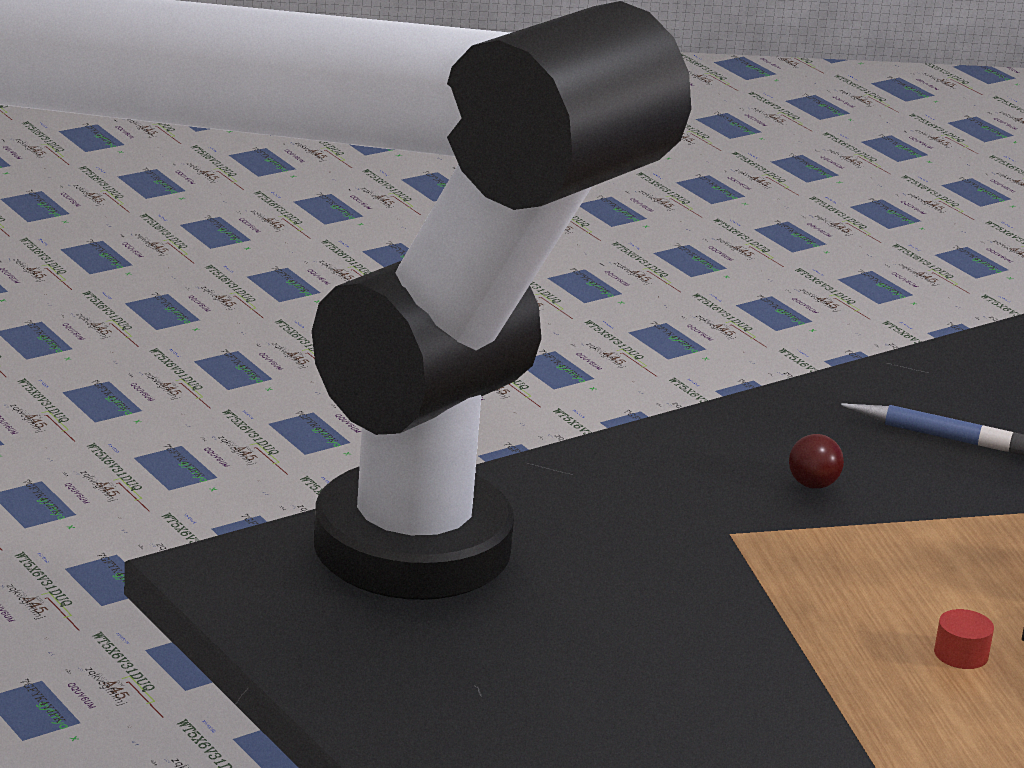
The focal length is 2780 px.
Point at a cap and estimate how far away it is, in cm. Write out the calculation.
Position in the image: (963, 639)
Edges: (937, 634), (990, 644)
Apparent span = √((990 − 937)² + (644 − 634)²) = 54 px
Actual span ≈ 3.5 cm
Depth = focal length × actual span ÷ apparent span = 2780 × 3.5 ÷ 54 = 180.2 cm
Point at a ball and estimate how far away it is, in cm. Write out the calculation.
Position in the image: (816, 461)
Edges: (789, 461), (843, 461)
Apparent span = 843 − 789 = 54 px
Actual span ≈ 3.8 cm
Depth = focal length × actual span ÷ apparent span = 2780 × 3.8 ÷ 54 = 195.6 cm
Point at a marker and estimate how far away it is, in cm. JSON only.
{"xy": [943, 427], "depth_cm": 208.4}
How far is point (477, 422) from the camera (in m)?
1.831
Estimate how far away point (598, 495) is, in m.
1.976
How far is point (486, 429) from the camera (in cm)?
339.9
